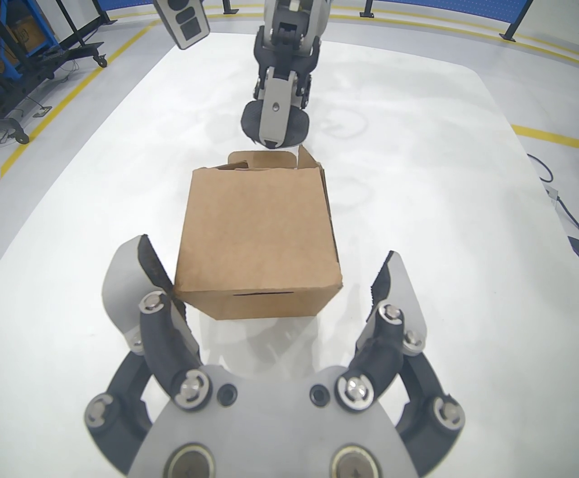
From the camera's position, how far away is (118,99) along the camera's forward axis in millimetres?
1418

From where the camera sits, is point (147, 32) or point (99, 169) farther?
point (147, 32)

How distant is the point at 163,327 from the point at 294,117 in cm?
18.4

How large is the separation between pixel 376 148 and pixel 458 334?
219mm

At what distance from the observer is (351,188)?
236 millimetres

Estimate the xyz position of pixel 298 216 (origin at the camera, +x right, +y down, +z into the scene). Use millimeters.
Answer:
(12, -14, 116)

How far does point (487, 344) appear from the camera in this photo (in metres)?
0.16

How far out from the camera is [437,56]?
1.61m

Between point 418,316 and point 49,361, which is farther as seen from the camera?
point 49,361

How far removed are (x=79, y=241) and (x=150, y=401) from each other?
164 millimetres

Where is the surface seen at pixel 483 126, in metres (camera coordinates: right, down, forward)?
(0.307, -0.172, 0.297)

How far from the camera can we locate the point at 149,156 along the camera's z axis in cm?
25.4

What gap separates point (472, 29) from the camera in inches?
71.64

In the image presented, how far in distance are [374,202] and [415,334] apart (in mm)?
172

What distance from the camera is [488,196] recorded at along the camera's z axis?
0.768 feet

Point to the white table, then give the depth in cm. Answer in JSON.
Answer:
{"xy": [429, 203], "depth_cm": 22.8}

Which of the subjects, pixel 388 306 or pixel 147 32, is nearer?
pixel 388 306

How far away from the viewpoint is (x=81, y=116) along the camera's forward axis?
4.430 feet
